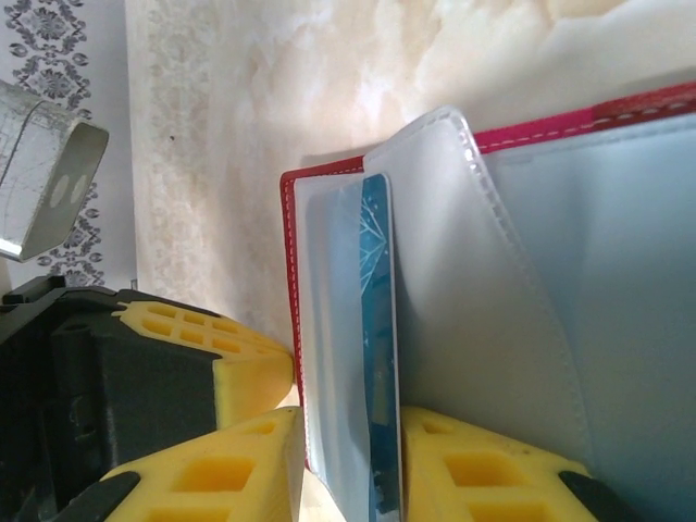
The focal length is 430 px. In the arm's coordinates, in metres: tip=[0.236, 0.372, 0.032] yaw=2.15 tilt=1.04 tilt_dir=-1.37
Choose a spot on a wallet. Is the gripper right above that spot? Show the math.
Wallet: pixel (545, 247)
Spot straight below the gripper: (370, 421)
Offset right in the picture ≈ 0.031 m
Offset up in the picture ≈ 0.040 m
Picture right, in the arm's axes = (cos(yaw), sin(yaw)) = (cos(2.15), sin(2.15)) = (-0.547, 0.837)
Picture up, in the arm's axes = (-sin(yaw), cos(yaw)) = (-0.837, -0.547)
Move = offset right × picture right + offset up × picture up = 0.031 × (-0.547, 0.837) + 0.040 × (-0.837, -0.547) = (-0.050, 0.004) m
Goal = tip + move = (0.236, 0.372) + (-0.050, 0.004) = (0.186, 0.376) m
Distance to move = √((-0.050)² + 0.004²) = 0.050 m
Lined up (within 0.02 m)? 0.050 ≥ 0.02, so no
